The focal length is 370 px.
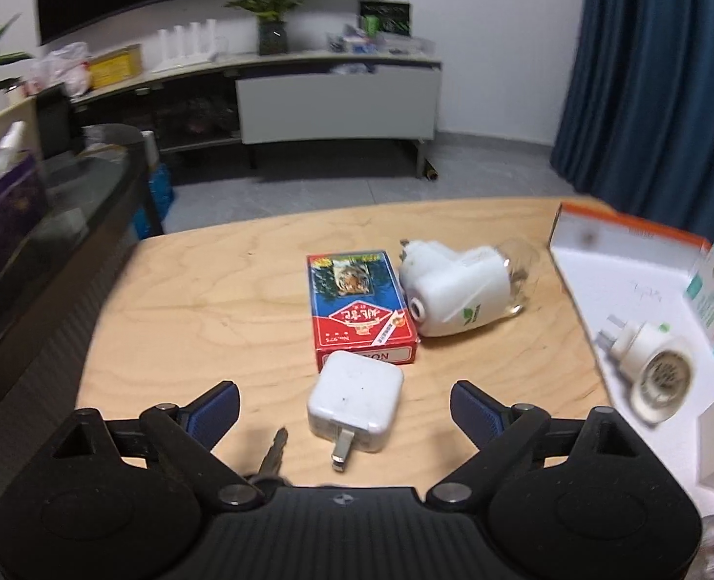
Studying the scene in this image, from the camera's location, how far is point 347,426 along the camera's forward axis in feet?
0.499

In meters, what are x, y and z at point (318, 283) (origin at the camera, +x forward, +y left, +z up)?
(0.230, 0.024, 0.004)

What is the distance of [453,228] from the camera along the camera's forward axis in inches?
12.48

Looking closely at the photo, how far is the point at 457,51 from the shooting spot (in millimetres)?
1197

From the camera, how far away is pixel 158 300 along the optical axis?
0.781ft

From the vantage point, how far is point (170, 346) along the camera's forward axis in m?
0.209

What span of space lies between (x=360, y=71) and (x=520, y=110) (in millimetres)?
907

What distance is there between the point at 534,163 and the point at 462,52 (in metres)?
0.598

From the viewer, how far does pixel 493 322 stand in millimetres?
235

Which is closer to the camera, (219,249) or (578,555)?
(578,555)

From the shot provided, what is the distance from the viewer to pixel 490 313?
20.8cm

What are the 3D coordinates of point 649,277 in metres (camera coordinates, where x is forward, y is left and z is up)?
(0.277, -0.291, 0.016)

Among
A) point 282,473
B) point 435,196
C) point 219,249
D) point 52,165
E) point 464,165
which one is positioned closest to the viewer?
point 282,473

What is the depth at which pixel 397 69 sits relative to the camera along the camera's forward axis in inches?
34.79

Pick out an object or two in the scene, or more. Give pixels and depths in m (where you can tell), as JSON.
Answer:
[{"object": "teal box", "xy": [711, 310]}, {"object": "key", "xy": [273, 451], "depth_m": 0.161}]

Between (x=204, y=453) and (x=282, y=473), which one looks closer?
(x=204, y=453)

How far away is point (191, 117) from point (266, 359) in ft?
3.598

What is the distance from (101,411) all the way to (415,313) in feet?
0.644
